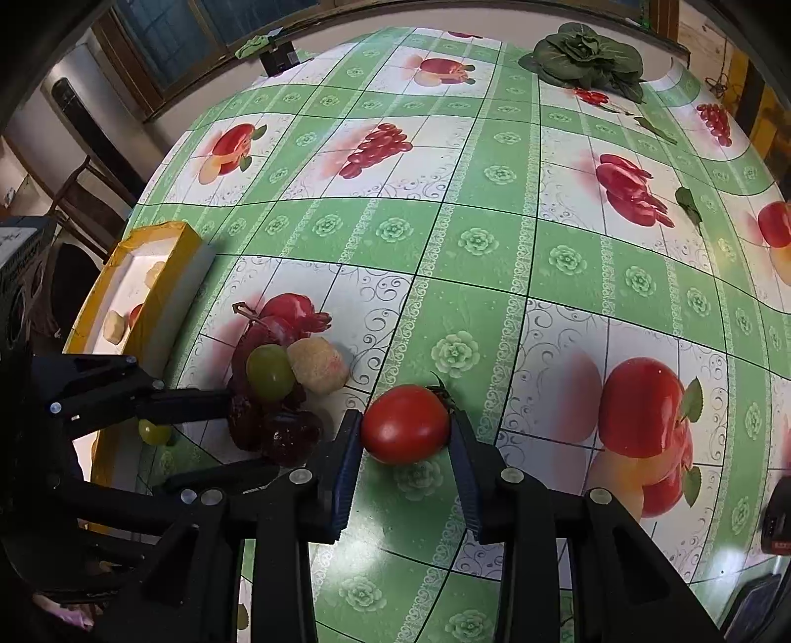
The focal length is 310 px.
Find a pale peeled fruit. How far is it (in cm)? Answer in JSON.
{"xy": [320, 367], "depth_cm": 13.3}
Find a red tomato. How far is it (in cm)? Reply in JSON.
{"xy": [408, 425], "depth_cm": 10.5}
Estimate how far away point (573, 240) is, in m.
0.152
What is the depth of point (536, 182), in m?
0.175
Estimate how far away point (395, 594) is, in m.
0.102
